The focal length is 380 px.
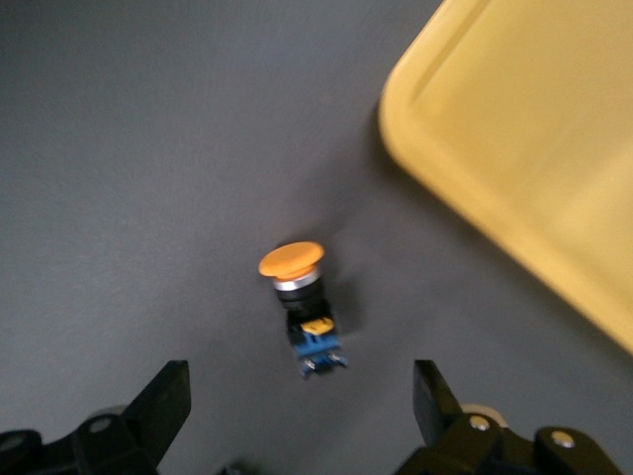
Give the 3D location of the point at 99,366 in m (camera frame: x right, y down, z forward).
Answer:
(-0.145, 0.084, 0.251)

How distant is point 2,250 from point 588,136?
1.196 feet

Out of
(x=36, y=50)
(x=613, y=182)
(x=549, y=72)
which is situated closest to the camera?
(x=36, y=50)

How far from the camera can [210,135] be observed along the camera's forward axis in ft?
0.719

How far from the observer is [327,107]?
22.0cm

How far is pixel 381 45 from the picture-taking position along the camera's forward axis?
0.699ft

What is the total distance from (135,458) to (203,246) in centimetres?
16.1

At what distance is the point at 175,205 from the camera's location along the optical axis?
0.228 m

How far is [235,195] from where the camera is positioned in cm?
22.9

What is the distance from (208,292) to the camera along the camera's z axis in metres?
0.244

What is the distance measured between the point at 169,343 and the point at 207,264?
61 millimetres

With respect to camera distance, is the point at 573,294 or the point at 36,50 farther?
the point at 573,294

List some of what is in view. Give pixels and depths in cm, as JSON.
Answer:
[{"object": "yellow button", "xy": [293, 260], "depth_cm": 21.5}]

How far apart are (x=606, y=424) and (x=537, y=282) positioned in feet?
0.465

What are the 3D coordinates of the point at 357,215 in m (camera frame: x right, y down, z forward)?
(0.024, -0.015, 0.238)

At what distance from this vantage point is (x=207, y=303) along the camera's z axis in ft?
0.806

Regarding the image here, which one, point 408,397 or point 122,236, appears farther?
point 408,397

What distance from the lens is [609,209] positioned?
9.83 inches
